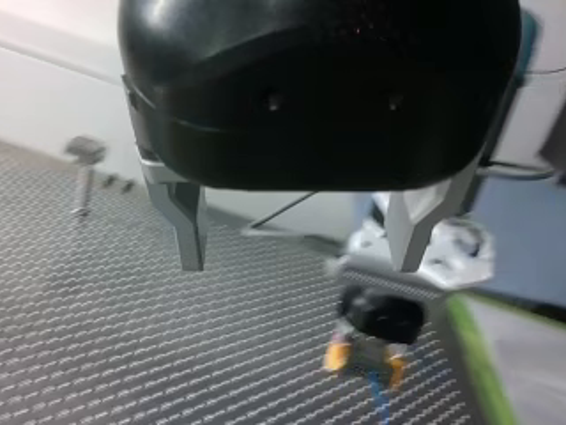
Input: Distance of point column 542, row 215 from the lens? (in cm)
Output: ~123.6 cm.
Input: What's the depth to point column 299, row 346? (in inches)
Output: ~24.6 in.
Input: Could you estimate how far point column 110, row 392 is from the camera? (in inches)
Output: ~18.5 in.
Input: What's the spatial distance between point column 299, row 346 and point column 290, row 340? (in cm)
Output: ~1.2 cm.
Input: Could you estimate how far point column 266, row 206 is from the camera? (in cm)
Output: ~90.9 cm.
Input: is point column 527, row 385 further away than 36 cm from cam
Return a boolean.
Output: True
